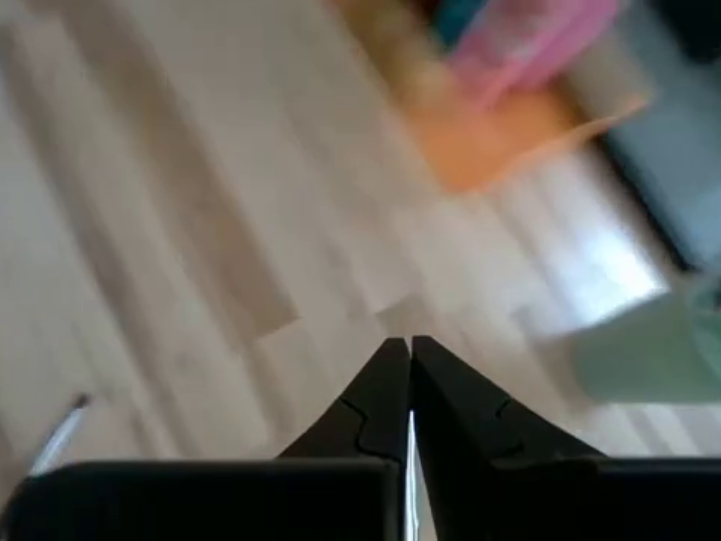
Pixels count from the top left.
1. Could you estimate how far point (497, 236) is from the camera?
Depth: 35.8 cm.
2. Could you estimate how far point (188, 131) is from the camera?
Depth: 29.3 cm.
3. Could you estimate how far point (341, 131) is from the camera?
Depth: 33.6 cm.
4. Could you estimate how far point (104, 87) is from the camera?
Depth: 28.2 cm.
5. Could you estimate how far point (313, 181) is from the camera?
Depth: 31.4 cm.
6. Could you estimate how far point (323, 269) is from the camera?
Depth: 29.7 cm.
